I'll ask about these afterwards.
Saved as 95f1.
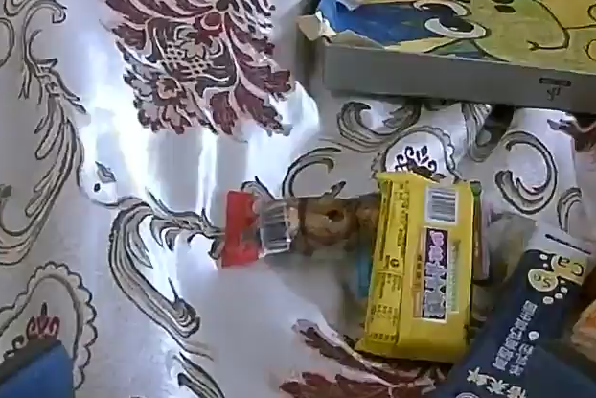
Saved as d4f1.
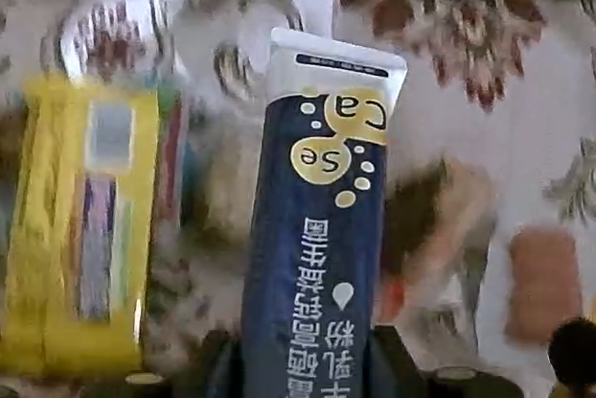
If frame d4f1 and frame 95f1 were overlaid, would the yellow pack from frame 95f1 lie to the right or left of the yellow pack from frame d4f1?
Right.
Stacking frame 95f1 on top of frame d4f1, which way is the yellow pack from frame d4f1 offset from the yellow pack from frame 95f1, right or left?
Left.
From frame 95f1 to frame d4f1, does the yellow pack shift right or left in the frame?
Left.
